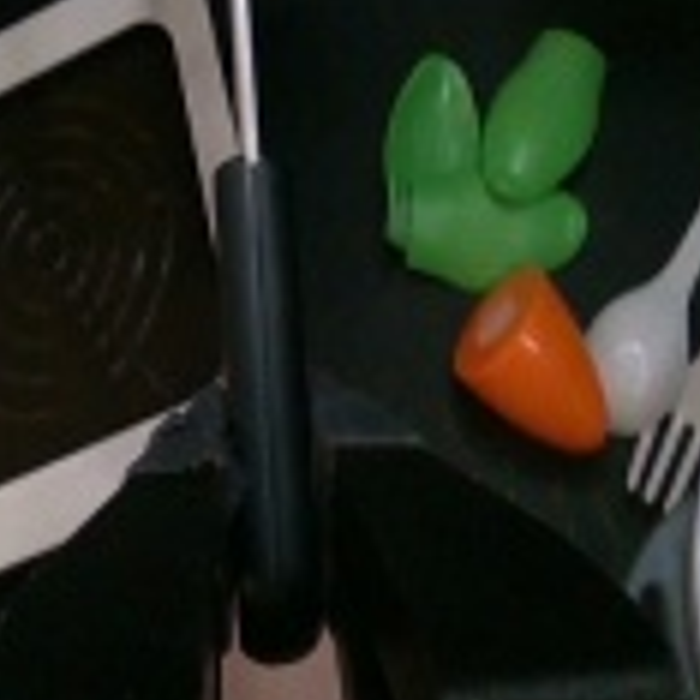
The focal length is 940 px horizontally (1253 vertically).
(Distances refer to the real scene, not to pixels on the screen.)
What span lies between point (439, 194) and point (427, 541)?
244 millimetres

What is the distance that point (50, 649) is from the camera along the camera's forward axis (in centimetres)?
7.7

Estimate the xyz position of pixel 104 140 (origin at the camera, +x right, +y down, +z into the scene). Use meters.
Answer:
(-0.089, -0.057, 0.330)

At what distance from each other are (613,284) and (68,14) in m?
0.21

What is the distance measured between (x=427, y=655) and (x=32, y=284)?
269mm

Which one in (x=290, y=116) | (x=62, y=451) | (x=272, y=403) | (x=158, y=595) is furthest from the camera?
(x=290, y=116)

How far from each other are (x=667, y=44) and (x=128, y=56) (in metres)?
0.19

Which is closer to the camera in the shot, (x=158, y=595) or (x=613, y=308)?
(x=158, y=595)

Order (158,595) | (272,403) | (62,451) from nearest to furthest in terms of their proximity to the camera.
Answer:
(158,595), (272,403), (62,451)

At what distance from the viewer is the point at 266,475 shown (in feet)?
0.39

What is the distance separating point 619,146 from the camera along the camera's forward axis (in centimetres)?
33.3

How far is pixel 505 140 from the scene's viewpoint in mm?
328

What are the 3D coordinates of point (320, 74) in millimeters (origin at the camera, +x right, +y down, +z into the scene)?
(-12, -79, 360)

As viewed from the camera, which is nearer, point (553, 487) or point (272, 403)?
point (272, 403)

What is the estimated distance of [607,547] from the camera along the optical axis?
0.30 metres

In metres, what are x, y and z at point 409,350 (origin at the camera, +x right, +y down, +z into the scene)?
(0.019, 0.000, 0.324)

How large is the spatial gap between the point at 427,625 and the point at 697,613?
175 mm

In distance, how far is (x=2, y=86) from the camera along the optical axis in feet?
1.12

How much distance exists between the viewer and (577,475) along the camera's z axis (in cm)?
30.4

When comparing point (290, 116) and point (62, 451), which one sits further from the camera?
point (290, 116)

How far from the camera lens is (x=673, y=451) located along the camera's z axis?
0.987ft

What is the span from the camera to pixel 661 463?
0.30m
